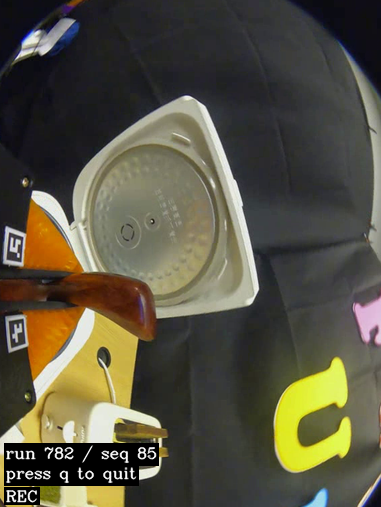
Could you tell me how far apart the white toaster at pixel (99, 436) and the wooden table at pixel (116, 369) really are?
328 mm

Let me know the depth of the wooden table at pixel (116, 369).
472 mm

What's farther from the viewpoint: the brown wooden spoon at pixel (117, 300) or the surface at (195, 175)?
the surface at (195, 175)

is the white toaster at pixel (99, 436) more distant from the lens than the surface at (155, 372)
no

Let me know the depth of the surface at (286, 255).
811 mm

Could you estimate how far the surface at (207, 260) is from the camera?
220 mm

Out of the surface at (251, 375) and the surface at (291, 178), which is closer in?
the surface at (251, 375)

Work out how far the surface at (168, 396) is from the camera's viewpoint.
599 mm

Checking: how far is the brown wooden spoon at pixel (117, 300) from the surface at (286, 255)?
871 mm

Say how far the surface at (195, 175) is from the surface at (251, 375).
607 mm

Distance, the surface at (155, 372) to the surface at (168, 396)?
113 mm

